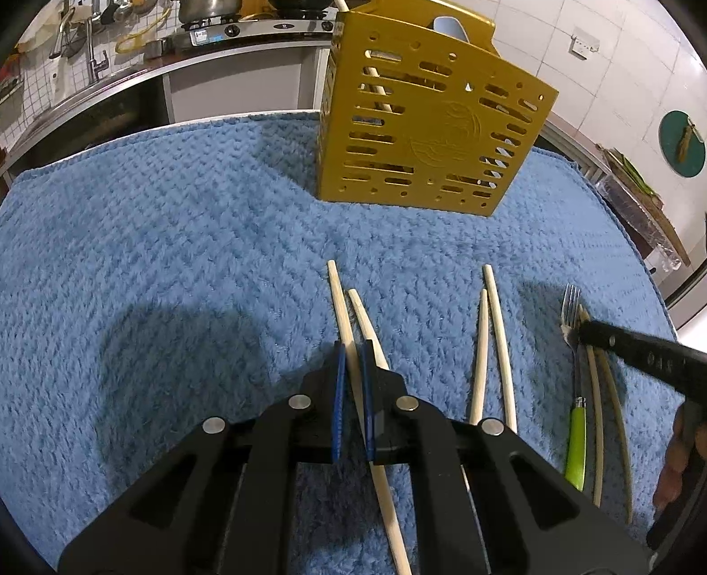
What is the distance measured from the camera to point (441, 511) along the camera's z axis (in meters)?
0.041

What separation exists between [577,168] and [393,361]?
58.8cm

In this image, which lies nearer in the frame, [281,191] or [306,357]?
[306,357]

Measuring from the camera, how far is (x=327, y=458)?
6.7cm

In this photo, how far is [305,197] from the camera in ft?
0.611

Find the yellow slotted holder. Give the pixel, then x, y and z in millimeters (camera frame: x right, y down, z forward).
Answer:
[423, 122], at (43, -100, 144)

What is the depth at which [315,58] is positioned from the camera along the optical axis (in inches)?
31.62

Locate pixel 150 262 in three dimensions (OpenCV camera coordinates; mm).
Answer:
(-124, -15, 136)

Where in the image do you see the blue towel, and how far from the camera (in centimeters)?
(173,220), 15.5 centimeters

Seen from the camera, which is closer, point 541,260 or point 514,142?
point 514,142

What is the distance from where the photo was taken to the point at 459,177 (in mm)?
185

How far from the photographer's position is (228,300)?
0.134 meters

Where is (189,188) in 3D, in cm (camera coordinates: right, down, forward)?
(-12.5, -7.5, 17.4)

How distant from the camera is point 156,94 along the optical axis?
51.9 centimetres

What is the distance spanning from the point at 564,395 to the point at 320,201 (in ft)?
0.714

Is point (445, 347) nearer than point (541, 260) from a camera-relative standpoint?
Yes

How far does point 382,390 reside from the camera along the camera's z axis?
0.089m

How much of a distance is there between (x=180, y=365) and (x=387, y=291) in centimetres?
11.7

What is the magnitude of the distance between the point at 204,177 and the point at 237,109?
0.904 meters
